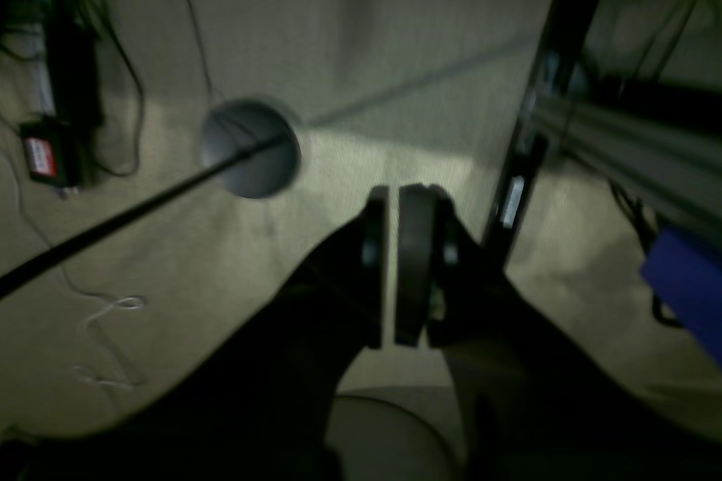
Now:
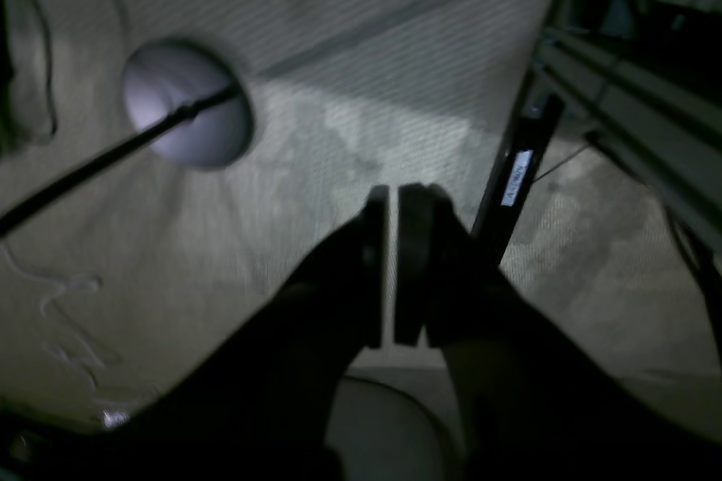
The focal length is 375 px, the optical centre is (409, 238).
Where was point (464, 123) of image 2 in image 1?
[469, 160]
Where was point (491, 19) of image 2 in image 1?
[487, 85]
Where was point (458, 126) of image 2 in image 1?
[464, 163]
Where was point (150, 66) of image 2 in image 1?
[221, 117]
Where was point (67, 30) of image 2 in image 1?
[158, 90]
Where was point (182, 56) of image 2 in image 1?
[248, 110]
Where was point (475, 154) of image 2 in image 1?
[479, 185]
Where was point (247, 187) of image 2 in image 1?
[287, 214]
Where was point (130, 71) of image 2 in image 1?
[207, 125]
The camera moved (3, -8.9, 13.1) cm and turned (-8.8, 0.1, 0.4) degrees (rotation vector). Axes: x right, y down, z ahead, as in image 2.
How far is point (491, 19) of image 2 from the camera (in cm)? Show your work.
Same point in image 1: (487, 85)
Lens distortion: small
Without the rotation = (487, 85) rotated by (8.8, -0.1, -0.4) degrees = (491, 12)
Shift in y = 12 - 19 = -7 px, too small to triangulate
Depth by eye ≈ 52.5 cm
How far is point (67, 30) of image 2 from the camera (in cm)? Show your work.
Same point in image 1: (158, 90)
Lens distortion: too large to triangulate
Depth by eye ≈ 62.6 cm
